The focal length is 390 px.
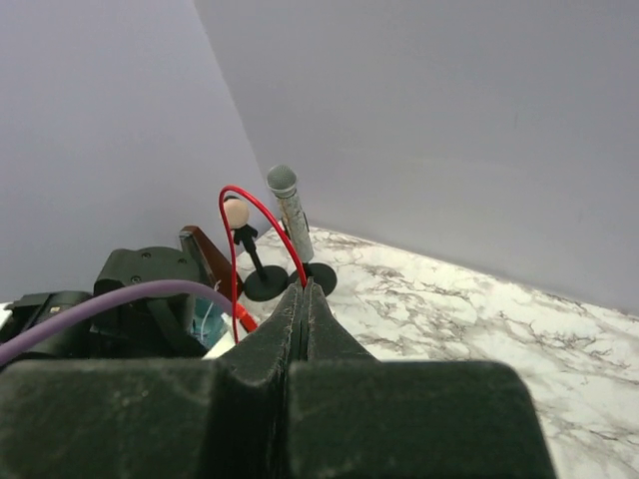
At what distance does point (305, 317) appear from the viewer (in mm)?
107

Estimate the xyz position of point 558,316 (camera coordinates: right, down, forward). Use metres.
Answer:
(0.414, 0.132, 0.680)

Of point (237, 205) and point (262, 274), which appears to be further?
point (262, 274)

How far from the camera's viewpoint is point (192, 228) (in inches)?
32.01

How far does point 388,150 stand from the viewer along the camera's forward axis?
0.770 metres

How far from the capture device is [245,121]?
0.997 m

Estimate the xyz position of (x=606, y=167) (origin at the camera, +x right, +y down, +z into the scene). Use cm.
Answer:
(40.2, -10.5, 54.7)

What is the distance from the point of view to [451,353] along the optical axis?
0.674 m

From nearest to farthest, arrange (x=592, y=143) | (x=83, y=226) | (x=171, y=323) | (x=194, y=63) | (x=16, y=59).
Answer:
1. (x=171, y=323)
2. (x=592, y=143)
3. (x=16, y=59)
4. (x=83, y=226)
5. (x=194, y=63)

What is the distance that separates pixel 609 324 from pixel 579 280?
83 millimetres

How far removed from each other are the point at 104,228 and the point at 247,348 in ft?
2.741

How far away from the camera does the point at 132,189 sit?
2.709 ft

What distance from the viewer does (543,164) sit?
600 mm

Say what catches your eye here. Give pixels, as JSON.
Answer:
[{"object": "red cable", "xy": [262, 206]}]

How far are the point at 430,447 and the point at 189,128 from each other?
963mm

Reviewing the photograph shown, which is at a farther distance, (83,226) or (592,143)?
(83,226)

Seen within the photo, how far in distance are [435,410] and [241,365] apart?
0.052m

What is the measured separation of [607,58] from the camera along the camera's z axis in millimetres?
472
